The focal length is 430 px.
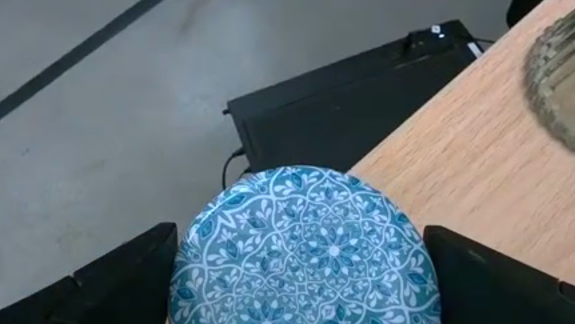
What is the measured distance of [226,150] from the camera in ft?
4.174

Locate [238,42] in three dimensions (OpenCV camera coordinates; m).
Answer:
(-0.167, -0.401, 1.443)

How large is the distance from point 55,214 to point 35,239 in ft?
0.291

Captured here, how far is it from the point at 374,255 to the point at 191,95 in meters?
1.333

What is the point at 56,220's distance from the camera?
1213 mm

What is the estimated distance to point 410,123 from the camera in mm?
156

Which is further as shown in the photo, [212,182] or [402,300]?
[212,182]

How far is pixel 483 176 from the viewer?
0.145m

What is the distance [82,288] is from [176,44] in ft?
4.918

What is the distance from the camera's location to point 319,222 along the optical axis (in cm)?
9.9

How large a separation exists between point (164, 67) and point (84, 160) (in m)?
0.401

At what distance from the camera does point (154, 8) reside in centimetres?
154.6

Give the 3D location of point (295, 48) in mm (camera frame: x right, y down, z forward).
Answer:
(23, -367, 1412)

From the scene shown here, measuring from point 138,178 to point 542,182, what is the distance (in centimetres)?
122.9

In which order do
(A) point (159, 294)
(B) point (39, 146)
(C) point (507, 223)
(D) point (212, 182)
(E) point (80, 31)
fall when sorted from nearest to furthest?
(A) point (159, 294), (C) point (507, 223), (D) point (212, 182), (B) point (39, 146), (E) point (80, 31)

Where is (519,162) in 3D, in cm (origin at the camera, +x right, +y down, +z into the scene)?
(7.6, 0.0, 14.7)

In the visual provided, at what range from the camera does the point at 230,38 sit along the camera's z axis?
4.772 ft

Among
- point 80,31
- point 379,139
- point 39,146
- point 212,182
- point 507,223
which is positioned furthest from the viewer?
point 80,31

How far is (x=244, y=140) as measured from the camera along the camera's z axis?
724 mm

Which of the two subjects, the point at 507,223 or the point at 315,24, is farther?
the point at 315,24

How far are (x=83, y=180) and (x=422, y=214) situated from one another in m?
1.303

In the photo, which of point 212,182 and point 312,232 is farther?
point 212,182

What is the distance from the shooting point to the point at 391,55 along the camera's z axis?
777 mm
